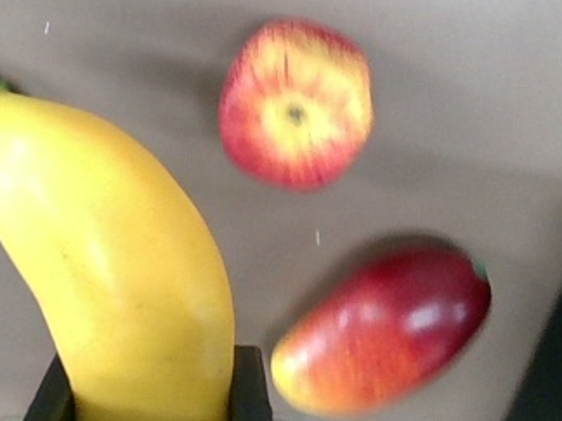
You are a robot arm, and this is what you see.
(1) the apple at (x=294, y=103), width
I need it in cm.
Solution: 6.3cm.
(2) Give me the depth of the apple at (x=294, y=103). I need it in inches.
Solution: 10.6in.
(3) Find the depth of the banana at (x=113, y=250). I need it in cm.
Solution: 12.7cm.
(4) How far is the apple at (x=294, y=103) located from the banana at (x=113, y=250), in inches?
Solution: 6.1in.
